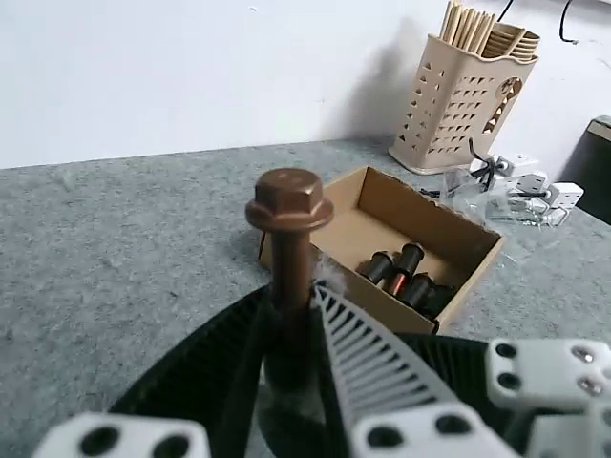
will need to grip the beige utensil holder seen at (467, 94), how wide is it roughly 13.2 centimetres
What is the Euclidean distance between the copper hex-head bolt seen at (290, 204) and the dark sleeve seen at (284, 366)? roughly 5.0 centimetres
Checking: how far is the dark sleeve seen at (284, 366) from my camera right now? roughly 12.4 centimetres
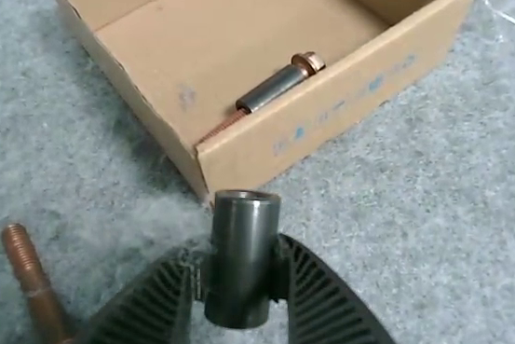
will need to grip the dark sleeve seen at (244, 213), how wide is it roughly 1.7 centimetres
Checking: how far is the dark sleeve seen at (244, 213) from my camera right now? roughly 11.9 centimetres
